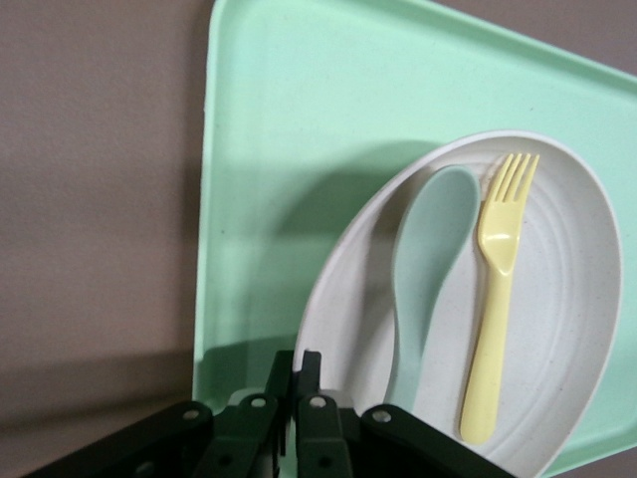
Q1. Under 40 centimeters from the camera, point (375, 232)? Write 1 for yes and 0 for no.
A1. 1

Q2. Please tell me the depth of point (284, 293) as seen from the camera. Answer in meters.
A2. Roughly 0.168 meters.

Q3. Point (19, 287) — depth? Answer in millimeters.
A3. Roughly 128 millimeters.

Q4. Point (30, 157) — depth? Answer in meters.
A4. Roughly 0.124 meters.

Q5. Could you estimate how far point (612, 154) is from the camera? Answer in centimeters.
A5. Roughly 25.1 centimeters.

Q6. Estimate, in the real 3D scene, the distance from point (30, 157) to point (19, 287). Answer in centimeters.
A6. Roughly 4.3 centimeters.

